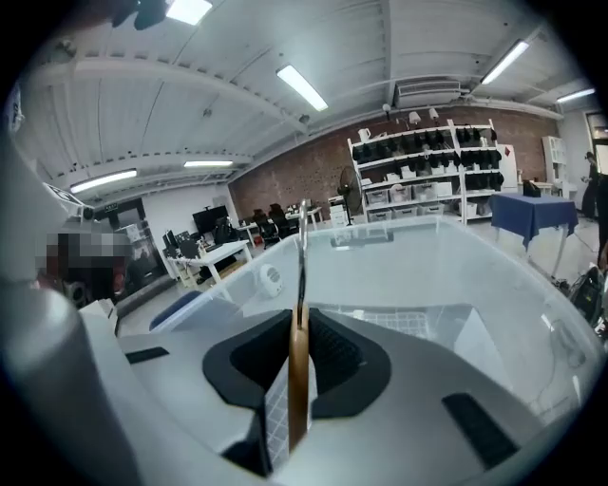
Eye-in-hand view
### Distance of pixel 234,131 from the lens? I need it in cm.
241.2

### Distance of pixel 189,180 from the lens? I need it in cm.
357.0

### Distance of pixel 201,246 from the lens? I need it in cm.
153.4

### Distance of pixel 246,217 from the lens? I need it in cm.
517.5

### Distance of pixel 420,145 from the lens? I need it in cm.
189.6

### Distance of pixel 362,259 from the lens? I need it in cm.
38.1

